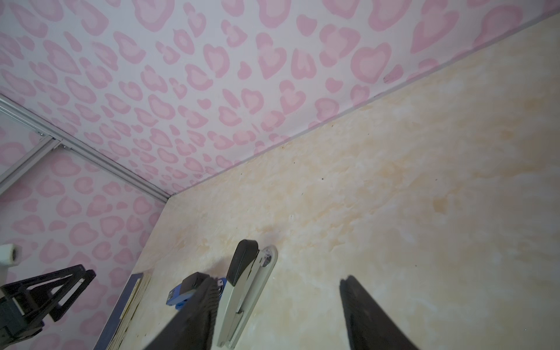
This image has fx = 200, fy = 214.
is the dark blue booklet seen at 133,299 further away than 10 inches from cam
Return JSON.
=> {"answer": true}
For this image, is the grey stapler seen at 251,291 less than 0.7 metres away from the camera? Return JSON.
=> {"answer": true}
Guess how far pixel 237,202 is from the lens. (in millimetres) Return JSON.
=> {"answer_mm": 505}
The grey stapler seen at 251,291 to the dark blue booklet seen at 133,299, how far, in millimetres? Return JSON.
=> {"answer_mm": 420}
